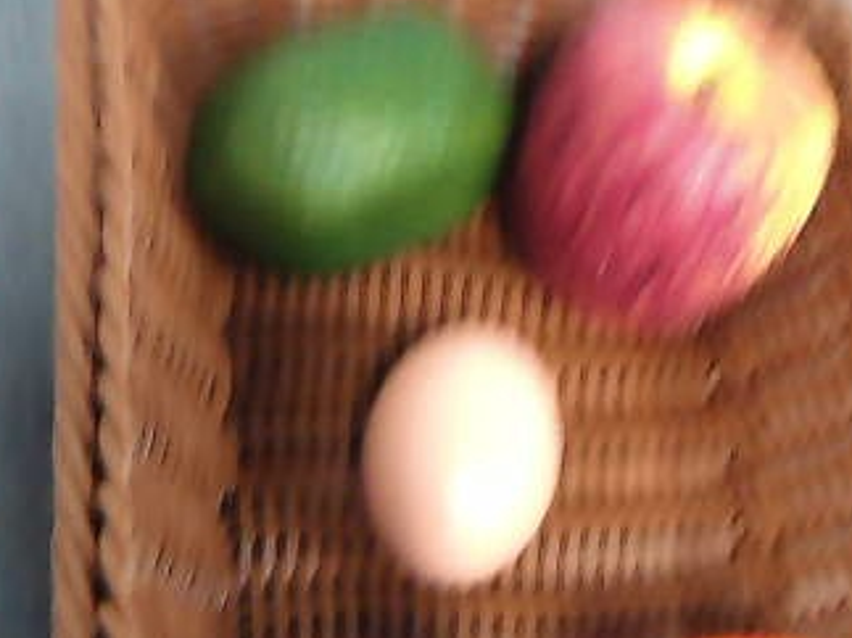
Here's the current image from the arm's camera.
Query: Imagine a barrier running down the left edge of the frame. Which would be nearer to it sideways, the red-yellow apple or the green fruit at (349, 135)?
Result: The green fruit
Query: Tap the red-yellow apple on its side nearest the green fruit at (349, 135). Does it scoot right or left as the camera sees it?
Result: Right
